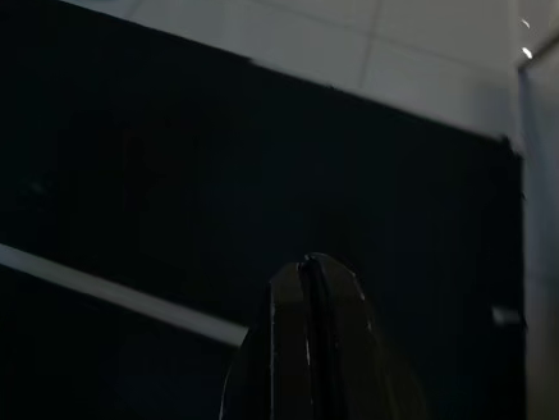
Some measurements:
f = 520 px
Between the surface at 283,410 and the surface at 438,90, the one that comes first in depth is the surface at 283,410.
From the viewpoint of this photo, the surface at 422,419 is 2.9 inches away.
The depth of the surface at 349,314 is 3.3 inches.
